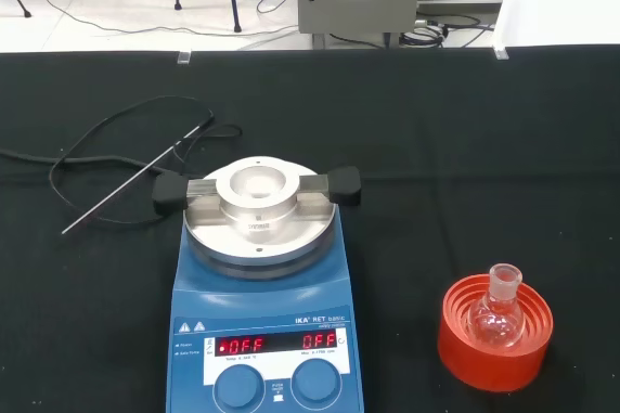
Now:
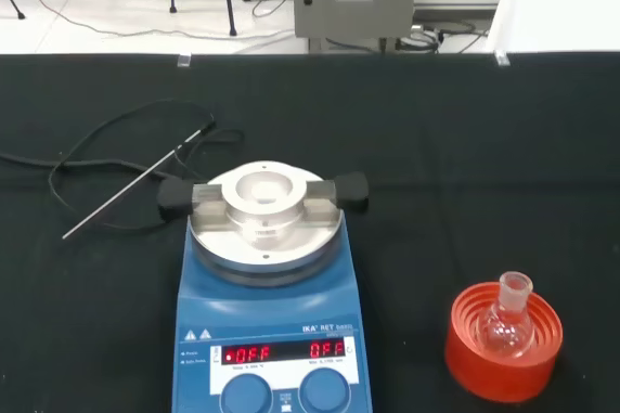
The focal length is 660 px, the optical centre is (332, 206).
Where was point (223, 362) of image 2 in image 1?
[217, 353]
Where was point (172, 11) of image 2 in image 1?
[177, 8]
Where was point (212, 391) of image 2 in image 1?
[206, 382]
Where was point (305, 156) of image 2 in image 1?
[304, 151]
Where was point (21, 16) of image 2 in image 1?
[27, 15]
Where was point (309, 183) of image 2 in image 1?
[302, 177]
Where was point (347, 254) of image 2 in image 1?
[340, 247]
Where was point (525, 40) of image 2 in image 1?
[527, 34]
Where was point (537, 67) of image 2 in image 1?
[535, 61]
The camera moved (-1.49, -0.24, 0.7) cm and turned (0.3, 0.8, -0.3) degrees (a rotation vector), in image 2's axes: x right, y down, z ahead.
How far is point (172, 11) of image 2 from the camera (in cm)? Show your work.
In image 1: (177, 8)
Lens distortion: small
Corrected for the turn = (177, 8) rotated by (-0.3, -0.8, 0.3) degrees = (169, 10)
Parallax in x = 169 - 172 = -3 px, too small to triangulate
Depth ≈ 292.0 cm
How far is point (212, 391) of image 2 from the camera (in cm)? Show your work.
In image 1: (206, 382)
Lens distortion: small
Corrected for the turn = (206, 382) rotated by (-0.3, -0.8, 0.3) degrees = (195, 386)
Parallax in x = 195 - 212 = -17 px
Pixels from centre = 195 - 332 = -137 px
Depth = (focal length · move right - pixels from centre · move ahead) / parallax = (660 · (-1.49) - (-137) · 0.7) / (-17) = (-983.4 - (-95.9)) / (-17) = -887.5 / (-17) = 52.2 cm
